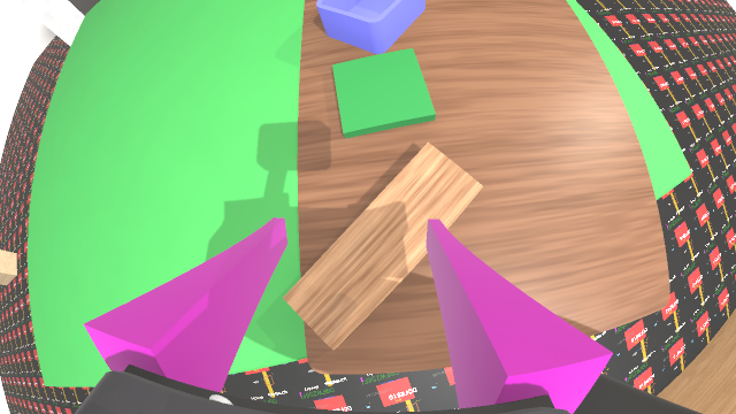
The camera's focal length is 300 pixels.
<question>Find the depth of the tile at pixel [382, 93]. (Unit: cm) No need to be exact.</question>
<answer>About 24 centimeters.</answer>
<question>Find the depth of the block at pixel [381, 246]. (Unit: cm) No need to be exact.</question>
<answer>About 19 centimeters.</answer>
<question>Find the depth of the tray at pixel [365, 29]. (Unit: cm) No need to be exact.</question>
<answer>About 24 centimeters.</answer>
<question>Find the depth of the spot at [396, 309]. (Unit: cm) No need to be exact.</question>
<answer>About 21 centimeters.</answer>
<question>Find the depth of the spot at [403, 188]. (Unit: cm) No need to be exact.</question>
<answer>About 20 centimeters.</answer>
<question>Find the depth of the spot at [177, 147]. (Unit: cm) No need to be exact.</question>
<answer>About 28 centimeters.</answer>
